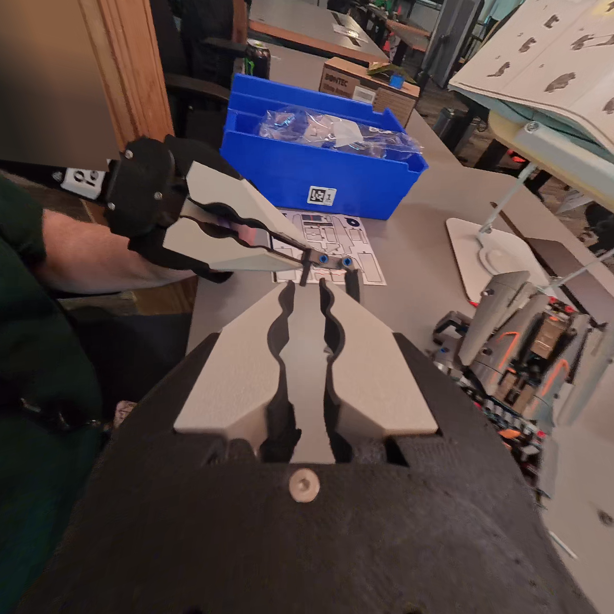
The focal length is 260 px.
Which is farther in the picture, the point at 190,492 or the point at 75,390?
the point at 75,390

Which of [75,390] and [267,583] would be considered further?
[75,390]

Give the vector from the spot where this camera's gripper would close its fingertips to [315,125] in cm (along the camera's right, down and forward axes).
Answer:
(1.1, -21.9, 17.8)

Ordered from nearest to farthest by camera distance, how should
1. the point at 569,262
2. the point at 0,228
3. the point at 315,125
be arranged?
the point at 0,228
the point at 315,125
the point at 569,262

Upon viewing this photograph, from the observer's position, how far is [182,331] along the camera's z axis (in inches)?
18.26

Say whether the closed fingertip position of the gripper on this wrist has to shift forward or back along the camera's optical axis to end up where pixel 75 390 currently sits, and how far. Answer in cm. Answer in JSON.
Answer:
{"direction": "forward", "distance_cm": 10.7}

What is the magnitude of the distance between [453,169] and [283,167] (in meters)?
0.515

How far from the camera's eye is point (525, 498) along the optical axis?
51 millimetres

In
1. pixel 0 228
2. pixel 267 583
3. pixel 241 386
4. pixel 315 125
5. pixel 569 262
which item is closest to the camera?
pixel 267 583

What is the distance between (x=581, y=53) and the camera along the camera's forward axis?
0.297 meters

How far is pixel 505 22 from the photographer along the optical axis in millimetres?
356

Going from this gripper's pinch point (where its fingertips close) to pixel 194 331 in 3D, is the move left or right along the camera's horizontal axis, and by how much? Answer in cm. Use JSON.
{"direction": "left", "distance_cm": 11.6}

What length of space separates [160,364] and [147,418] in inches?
15.08

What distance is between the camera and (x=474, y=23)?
110.7 cm

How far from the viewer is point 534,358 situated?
0.234 metres

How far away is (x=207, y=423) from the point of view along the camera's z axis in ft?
0.210

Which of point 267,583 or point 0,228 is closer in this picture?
point 267,583

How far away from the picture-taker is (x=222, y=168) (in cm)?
17.4

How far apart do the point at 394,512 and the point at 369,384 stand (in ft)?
0.106

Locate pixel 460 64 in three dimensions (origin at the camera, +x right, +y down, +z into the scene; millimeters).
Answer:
(1399, -2205, 2345)

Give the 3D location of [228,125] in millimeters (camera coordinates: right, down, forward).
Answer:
(-128, -296, 419)

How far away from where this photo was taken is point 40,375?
23.3 cm

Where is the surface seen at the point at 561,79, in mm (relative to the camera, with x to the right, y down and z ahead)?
(294, -262, 298)

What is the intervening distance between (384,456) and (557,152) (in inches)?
16.71

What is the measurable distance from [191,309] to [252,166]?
25.98 inches

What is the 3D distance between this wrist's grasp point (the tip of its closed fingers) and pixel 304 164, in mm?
263

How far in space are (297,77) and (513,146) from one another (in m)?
1.019
